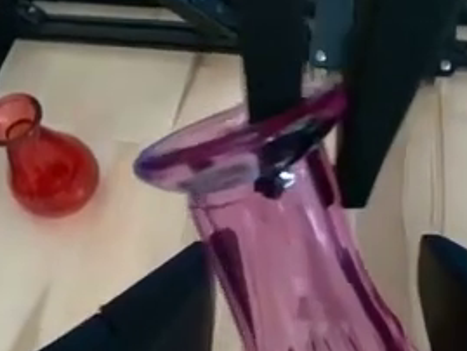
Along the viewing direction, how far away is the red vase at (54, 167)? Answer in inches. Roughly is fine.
About 17 inches

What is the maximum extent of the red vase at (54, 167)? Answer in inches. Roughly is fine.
About 4 inches

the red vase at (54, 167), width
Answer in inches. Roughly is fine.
About 2 inches

